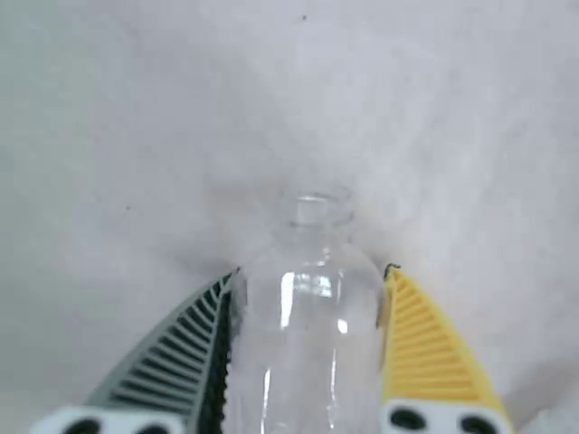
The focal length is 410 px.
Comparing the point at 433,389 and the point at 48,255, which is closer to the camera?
the point at 433,389

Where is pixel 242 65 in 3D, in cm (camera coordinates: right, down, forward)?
(-1.0, -3.7, 10.5)

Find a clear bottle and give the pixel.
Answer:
(308, 344)

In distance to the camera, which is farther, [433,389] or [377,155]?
[377,155]

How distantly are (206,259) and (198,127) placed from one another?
0.042 m

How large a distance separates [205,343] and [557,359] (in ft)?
0.422

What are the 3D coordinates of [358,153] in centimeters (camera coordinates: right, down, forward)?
(2.1, -1.7, 11.5)

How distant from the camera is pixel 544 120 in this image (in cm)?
10.8

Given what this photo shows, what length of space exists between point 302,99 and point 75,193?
7.0 centimetres

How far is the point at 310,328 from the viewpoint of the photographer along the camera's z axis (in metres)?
0.111

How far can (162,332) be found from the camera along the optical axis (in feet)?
0.310

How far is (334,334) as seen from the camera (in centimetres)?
11.1

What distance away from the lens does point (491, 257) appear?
12.7 cm

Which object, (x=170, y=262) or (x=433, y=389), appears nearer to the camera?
(x=433, y=389)

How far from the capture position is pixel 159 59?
104 mm

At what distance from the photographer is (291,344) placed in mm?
111

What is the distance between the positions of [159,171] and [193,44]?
3.5 cm

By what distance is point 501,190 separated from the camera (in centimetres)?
11.7
